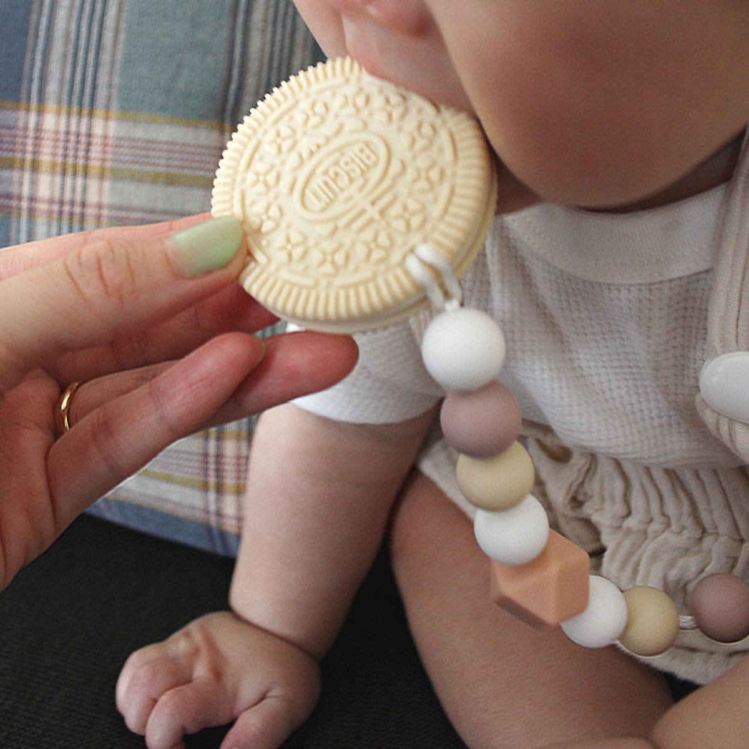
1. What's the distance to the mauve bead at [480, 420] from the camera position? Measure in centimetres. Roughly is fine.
The depth is 21 cm.
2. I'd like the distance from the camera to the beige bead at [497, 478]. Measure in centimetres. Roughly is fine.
Somewhere near 22 cm.
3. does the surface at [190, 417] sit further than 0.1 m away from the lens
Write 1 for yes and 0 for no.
1
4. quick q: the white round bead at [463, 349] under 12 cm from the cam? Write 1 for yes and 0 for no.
0
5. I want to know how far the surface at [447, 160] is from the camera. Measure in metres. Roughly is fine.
0.23 m or so.
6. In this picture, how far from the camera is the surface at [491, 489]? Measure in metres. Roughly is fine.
That's 0.22 m.
